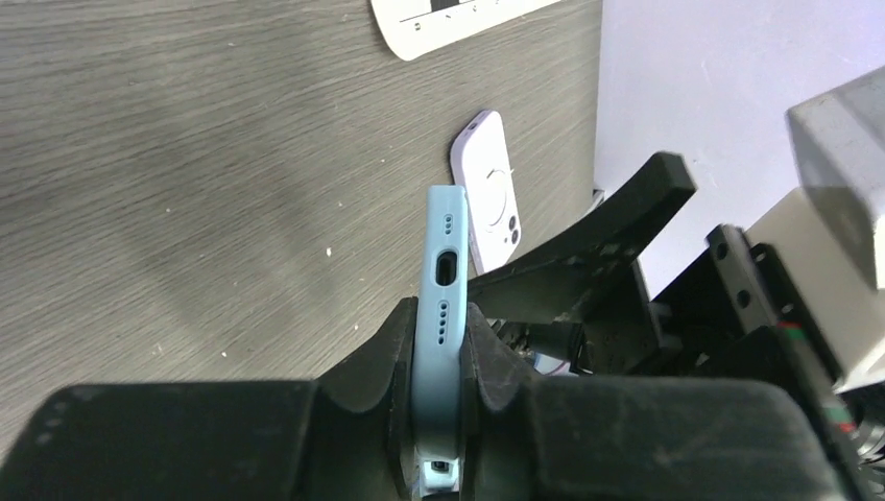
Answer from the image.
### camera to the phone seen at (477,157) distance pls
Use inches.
Approximately 14.5 inches.

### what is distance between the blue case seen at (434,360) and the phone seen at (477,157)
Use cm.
About 28.5 centimeters apart.

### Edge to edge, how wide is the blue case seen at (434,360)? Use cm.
It's about 1.2 centimeters across.

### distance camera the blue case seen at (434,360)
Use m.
Approximately 0.104 meters.

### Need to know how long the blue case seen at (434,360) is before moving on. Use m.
Around 0.075 meters, longest side.

